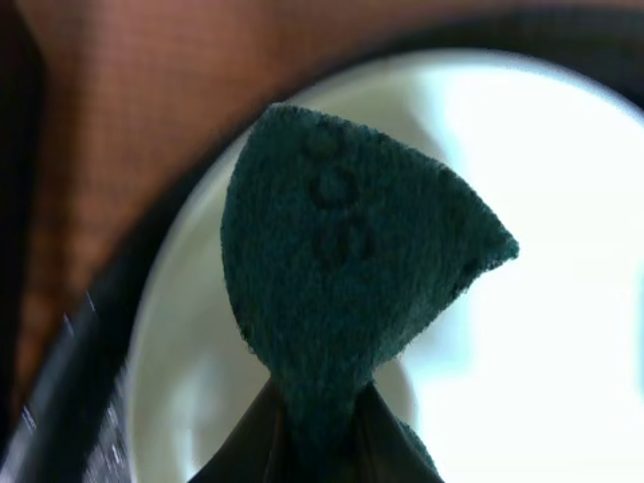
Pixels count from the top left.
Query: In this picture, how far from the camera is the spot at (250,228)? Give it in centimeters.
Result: 8.0
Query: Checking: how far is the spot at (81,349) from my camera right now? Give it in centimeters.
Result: 11.7
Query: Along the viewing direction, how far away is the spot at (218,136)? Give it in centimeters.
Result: 13.5
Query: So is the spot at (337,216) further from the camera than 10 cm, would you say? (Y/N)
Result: N
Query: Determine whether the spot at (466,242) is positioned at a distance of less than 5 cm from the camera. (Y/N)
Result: N
